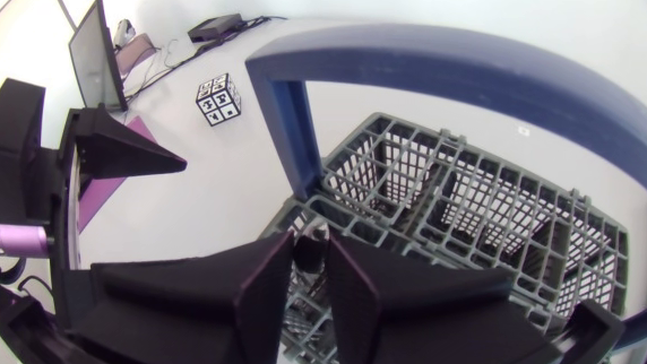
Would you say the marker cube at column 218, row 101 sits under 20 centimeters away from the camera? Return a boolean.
False
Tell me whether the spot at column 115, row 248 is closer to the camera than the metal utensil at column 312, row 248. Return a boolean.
False
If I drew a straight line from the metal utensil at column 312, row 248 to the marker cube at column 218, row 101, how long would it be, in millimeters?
Approximately 368 millimeters.
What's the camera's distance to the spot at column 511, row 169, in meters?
It's 0.124 meters away.
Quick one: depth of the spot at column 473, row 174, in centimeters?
Roughly 13.1 centimeters.
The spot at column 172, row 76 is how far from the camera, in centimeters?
65.4 centimeters.
